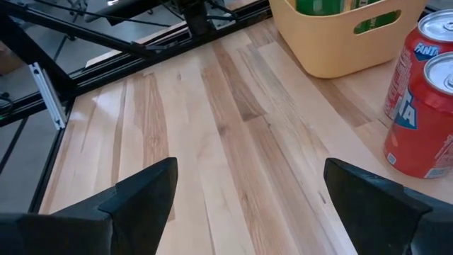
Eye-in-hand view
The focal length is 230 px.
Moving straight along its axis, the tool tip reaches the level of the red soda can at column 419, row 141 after 9.9 centimeters.
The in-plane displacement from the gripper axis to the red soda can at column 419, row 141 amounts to 16.4 centimeters right and 2.9 centimeters down.
